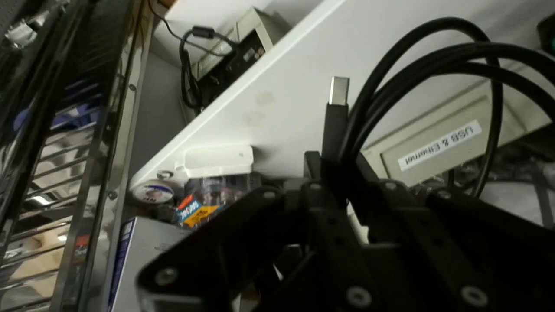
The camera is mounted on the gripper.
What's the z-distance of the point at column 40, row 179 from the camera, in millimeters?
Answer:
429 millimeters.
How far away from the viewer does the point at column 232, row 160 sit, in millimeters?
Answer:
Estimated at 334 millimeters.
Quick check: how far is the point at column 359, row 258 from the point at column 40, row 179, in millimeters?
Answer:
About 489 millimeters.
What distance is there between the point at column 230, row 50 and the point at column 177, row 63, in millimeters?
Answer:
Close to 157 millimeters.
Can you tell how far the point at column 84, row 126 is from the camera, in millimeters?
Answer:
Its depth is about 450 millimeters.
